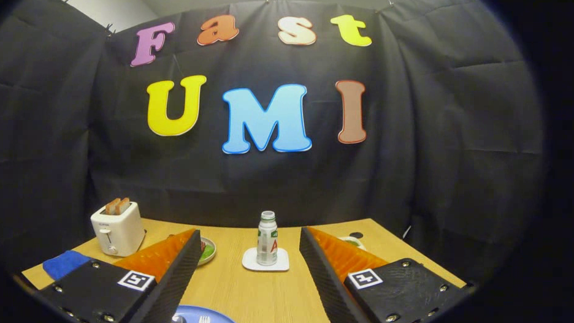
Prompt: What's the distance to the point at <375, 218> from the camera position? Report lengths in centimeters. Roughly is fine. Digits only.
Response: 85

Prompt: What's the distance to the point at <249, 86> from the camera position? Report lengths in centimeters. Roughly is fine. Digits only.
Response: 78

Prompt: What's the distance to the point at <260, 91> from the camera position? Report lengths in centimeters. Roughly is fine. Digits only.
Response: 79

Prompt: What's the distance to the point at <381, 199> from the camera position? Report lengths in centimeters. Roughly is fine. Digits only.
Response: 84

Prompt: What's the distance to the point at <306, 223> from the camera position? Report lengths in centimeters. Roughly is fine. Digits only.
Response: 83

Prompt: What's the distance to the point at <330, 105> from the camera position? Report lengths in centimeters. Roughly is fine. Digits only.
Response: 81

